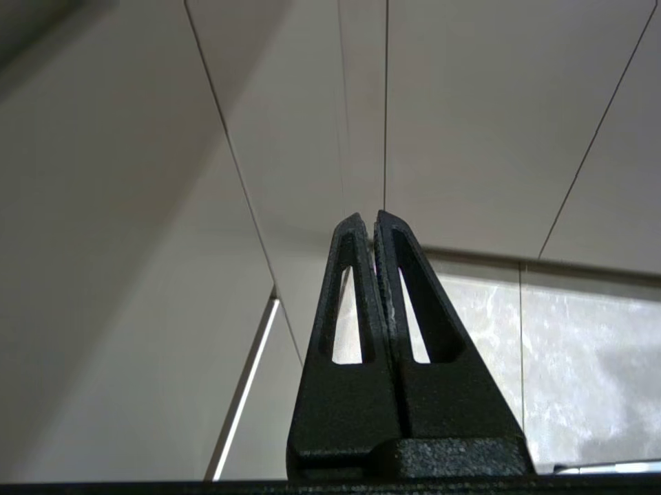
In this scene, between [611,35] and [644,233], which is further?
[644,233]

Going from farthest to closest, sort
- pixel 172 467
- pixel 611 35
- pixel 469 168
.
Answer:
pixel 469 168 > pixel 611 35 > pixel 172 467

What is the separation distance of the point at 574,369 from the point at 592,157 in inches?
16.32

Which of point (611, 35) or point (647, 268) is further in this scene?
point (647, 268)

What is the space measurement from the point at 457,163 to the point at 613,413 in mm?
536

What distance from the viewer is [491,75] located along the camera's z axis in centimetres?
63.7

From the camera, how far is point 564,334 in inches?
35.92

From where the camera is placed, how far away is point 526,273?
101.2 cm

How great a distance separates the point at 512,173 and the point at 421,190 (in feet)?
0.526

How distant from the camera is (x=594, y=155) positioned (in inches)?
27.66

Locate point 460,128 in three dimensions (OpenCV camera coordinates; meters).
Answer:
(0.206, -0.189, 0.713)

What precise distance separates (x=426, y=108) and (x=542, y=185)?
0.824 feet

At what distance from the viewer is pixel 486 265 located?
3.398 ft

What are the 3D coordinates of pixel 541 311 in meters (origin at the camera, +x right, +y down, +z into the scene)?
(0.447, 0.137, 0.950)

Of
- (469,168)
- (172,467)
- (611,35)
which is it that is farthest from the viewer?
(469,168)

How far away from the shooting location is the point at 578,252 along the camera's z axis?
887 millimetres

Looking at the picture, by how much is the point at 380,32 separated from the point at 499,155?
0.280 m

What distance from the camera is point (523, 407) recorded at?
835mm

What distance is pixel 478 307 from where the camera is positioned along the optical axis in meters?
0.974

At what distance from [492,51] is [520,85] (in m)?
0.069

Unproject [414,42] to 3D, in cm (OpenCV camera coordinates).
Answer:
(11.5, -28.4, 62.2)

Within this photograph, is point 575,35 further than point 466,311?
No

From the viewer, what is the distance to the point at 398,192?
0.854 m
